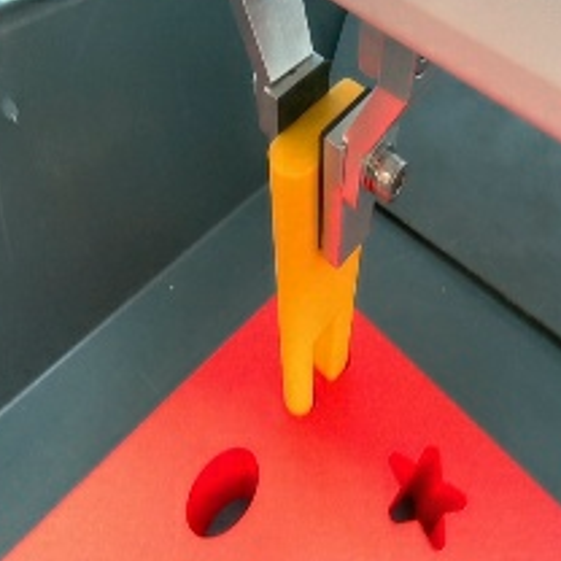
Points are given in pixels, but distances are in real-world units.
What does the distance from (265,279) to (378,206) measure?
4.76 inches

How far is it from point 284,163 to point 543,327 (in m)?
0.265

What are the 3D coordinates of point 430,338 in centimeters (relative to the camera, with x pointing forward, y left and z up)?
(29.9, -10.8, -3.2)

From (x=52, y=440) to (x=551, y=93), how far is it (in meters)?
0.280

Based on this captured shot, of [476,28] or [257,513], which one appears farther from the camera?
[257,513]

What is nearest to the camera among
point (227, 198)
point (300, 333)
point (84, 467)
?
point (300, 333)

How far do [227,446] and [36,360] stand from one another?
0.499 feet

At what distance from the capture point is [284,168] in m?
0.125

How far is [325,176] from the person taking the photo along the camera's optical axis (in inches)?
5.06

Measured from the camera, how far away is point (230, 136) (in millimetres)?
343

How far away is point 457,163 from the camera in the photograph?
0.331m

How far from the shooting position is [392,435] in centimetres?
20.7

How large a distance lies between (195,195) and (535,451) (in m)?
0.273

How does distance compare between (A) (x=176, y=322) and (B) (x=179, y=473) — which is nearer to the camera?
(B) (x=179, y=473)

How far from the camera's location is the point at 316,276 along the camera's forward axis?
159mm

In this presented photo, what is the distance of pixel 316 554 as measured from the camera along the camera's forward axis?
0.583ft

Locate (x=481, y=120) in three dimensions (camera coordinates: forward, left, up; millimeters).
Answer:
(322, -156, 93)

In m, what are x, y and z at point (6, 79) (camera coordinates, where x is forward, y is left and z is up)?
(0.232, 0.146, 0.080)

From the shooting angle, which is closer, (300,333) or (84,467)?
(300,333)

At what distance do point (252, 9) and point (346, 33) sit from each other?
0.987ft

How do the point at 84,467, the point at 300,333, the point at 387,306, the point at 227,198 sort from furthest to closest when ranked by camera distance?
1. the point at 227,198
2. the point at 387,306
3. the point at 84,467
4. the point at 300,333

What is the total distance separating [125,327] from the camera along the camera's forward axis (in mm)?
301

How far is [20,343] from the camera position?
0.873 ft
